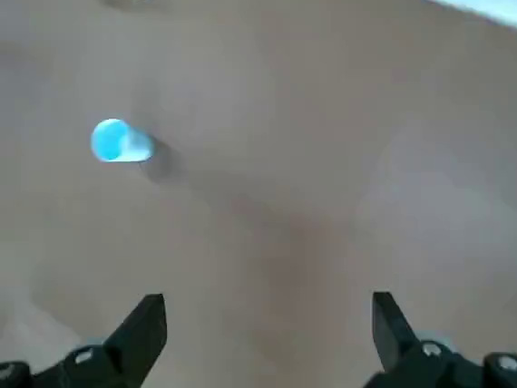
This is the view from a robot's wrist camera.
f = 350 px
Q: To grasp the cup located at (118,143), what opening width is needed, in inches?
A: 2.9 in
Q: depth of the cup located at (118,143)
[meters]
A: 0.642 m
